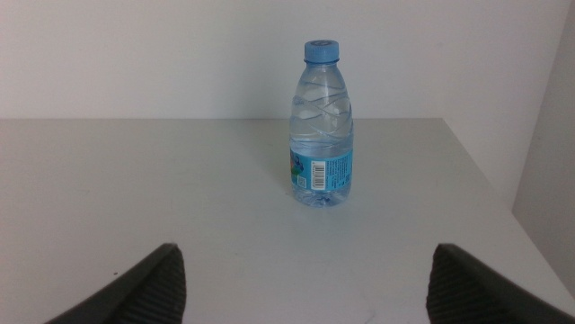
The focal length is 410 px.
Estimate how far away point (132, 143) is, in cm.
57.8
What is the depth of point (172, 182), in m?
0.478
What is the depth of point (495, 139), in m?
0.624
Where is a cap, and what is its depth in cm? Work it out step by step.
Location: (322, 49)
Opposite edges: (305, 51), (339, 51)
Apparent span = 339 - 305 = 34 px
Physical span ~ 3.0 cm
Depth = focal length * physical span / apparent span = 410 * 3.0 / 34 = 36.2 cm
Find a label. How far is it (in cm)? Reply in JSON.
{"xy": [321, 168], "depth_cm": 38.3}
